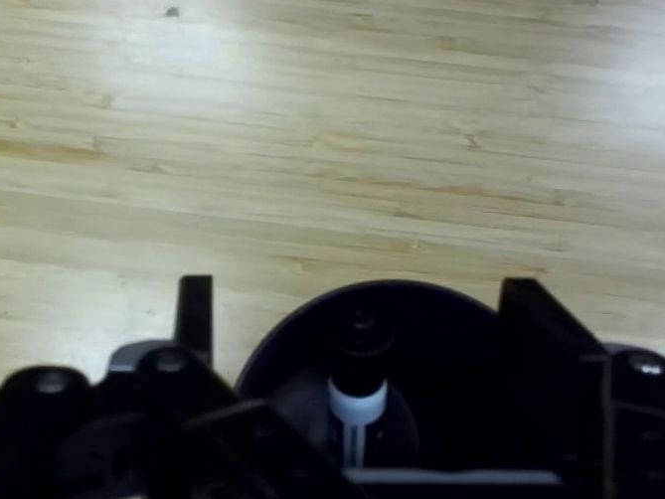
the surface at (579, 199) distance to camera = 336 millimeters
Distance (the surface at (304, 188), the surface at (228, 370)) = 85 millimeters
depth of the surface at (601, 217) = 336 millimeters
